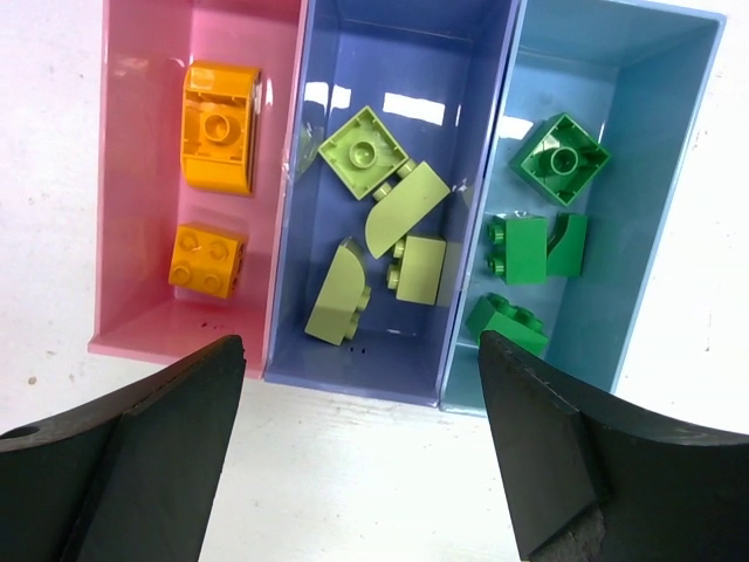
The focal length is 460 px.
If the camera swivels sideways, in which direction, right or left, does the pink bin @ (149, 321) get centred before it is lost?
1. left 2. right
1.
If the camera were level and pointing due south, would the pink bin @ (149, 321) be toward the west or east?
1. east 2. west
1.
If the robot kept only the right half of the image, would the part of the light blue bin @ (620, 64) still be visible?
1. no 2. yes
2.
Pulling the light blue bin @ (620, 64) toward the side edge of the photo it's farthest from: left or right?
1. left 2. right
1.
